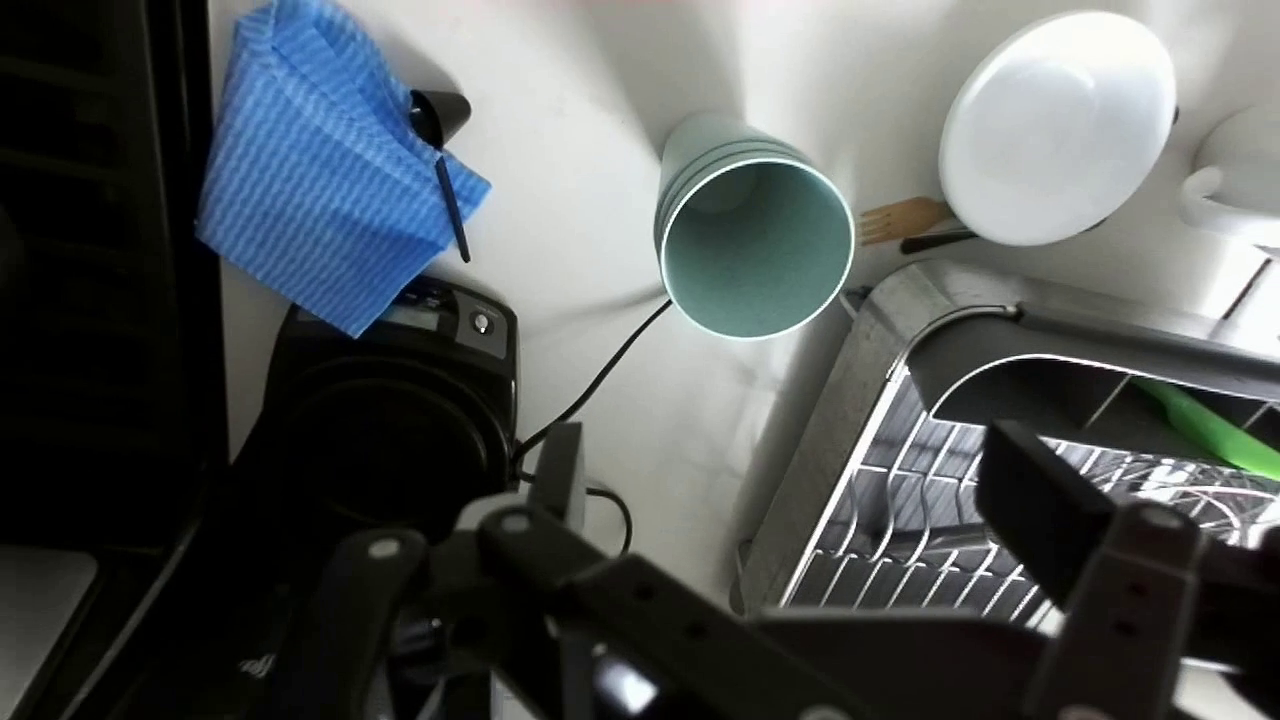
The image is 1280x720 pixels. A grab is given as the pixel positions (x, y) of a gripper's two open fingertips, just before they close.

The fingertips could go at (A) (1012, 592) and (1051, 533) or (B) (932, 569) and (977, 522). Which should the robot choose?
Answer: B

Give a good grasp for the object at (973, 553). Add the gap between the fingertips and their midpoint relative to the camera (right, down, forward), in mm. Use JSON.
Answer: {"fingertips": [[946, 578], [986, 529]], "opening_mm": 57, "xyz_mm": [271, 160, 619]}

